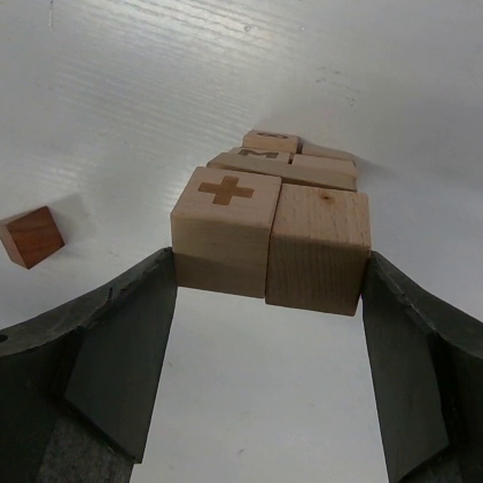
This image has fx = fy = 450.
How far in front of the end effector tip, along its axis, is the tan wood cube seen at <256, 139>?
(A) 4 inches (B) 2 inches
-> (A) 4 inches
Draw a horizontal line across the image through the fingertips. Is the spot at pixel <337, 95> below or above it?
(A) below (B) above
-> (B) above
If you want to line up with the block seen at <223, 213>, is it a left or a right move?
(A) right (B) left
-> (B) left
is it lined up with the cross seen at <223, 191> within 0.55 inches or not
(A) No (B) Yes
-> (A) No
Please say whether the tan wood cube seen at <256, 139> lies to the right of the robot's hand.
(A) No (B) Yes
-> (A) No
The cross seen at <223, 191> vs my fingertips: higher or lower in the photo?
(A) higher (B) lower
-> (A) higher
